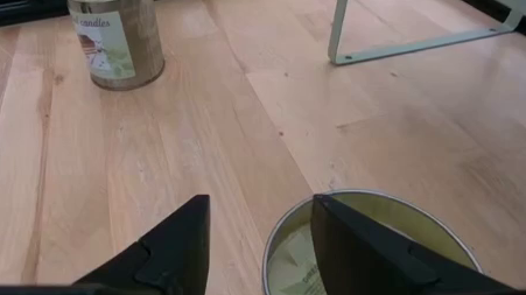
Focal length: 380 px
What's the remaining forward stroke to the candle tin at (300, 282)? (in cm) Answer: 2.1
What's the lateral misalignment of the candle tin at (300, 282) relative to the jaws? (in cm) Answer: right 1.9
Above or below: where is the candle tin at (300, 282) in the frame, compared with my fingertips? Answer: below
